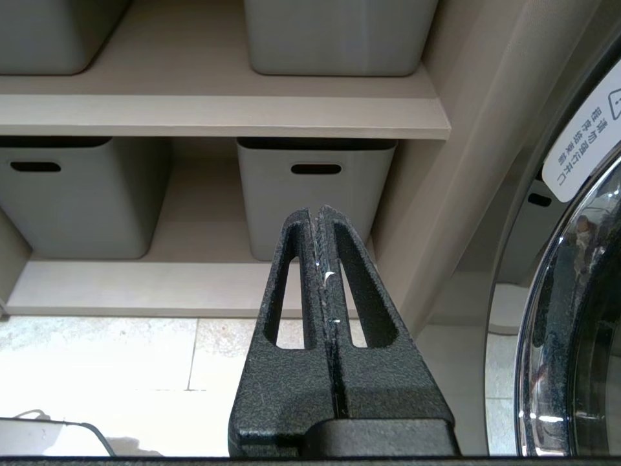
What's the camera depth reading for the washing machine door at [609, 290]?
0.295 m
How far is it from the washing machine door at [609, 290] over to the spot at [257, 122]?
0.378 m
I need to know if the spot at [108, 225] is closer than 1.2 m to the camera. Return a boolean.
True
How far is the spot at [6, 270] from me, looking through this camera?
0.747 m
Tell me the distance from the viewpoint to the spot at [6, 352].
0.732 m
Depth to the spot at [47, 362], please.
0.726 m
